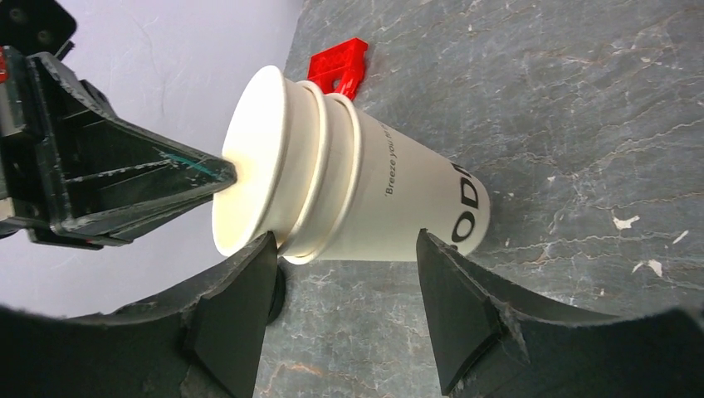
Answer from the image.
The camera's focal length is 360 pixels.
Query: What's the distance to point 667,46 from the camera position?
Result: 19.1 centimeters
Query: Point 278,238 — depth?
Result: 14.7 centimeters
Query: I want the one farther from the camera, point 123,230 or point 498,75.
Result: point 498,75
Query: Measure point 384,100 to point 123,230, straight line.
Result: 26.1 centimeters
Query: depth of point 647,60
Result: 19.6 centimeters
Query: Estimate the camera's range to point 384,100.
Result: 36.6 centimeters
Query: Range to point 284,301?
Result: 42.1 centimeters
